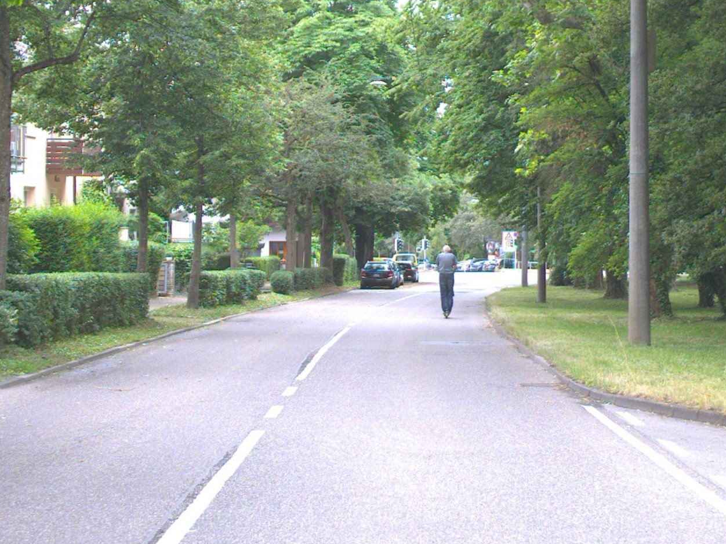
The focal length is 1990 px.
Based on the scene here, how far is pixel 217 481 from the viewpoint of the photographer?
13.7 m

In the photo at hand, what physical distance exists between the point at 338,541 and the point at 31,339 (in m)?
18.0

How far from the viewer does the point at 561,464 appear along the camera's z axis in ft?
48.9

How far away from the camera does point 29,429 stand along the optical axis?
1755 centimetres

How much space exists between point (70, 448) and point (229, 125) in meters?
26.4

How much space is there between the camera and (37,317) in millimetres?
26256

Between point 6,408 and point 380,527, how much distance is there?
9.60 metres

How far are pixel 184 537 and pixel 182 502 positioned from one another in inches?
64.4

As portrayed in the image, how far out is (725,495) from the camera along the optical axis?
13.1m

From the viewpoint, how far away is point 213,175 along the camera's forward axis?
1947 inches

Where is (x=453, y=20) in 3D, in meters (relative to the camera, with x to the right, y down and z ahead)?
(3.12, -8.63, 68.55)

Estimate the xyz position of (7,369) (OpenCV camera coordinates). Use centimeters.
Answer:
(-445, 121, 2502)

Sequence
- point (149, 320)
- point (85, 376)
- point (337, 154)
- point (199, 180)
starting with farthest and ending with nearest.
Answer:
1. point (337, 154)
2. point (199, 180)
3. point (149, 320)
4. point (85, 376)

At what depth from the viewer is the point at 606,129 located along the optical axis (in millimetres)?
42901

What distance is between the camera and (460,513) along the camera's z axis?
471 inches

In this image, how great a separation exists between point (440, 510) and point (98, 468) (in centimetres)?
328

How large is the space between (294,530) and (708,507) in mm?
2714

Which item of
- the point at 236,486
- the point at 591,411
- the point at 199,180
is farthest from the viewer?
the point at 199,180

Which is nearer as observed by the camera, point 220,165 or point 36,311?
point 36,311

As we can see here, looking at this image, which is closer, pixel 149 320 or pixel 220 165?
pixel 149 320

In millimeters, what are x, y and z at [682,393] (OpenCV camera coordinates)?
(3265, 1230, 20193)

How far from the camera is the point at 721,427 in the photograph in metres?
18.7

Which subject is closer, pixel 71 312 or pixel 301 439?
pixel 301 439
